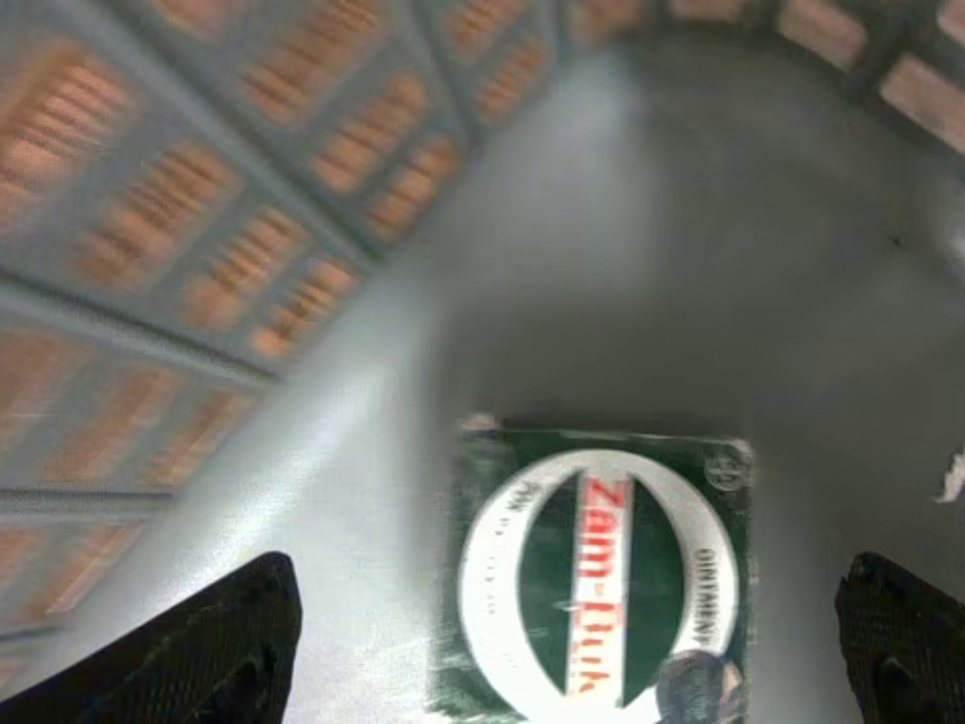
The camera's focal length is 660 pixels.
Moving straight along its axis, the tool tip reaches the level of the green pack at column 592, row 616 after 0.019 m.
